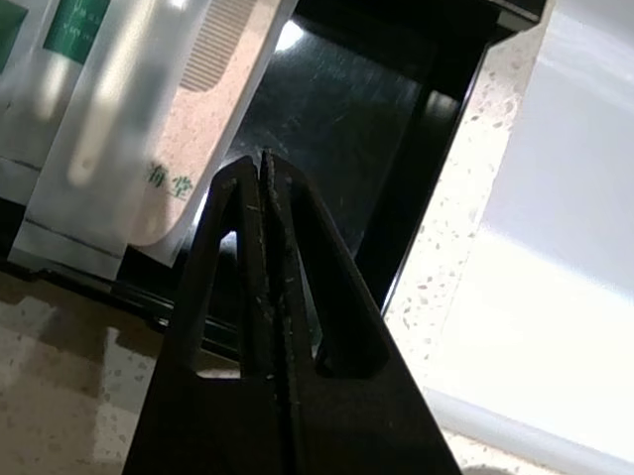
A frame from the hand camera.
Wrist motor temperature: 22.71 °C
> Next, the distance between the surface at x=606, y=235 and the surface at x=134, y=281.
Just about 379 mm.
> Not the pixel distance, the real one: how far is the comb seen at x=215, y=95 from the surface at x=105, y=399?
Estimated: 133 mm.
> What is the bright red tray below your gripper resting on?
The tray is black, on a speckled surface.
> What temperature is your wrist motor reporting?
My wrist motor is reporting 22.71 °C.
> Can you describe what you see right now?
My black gripper points toward a dark, shiny container holding items in translucent plastic packaging, on a pale speckled surface with something white and smooth to the right.
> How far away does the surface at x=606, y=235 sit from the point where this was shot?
Estimated at 510 mm.
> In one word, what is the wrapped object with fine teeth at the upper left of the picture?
Comb
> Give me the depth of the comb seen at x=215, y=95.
Close to 259 mm.
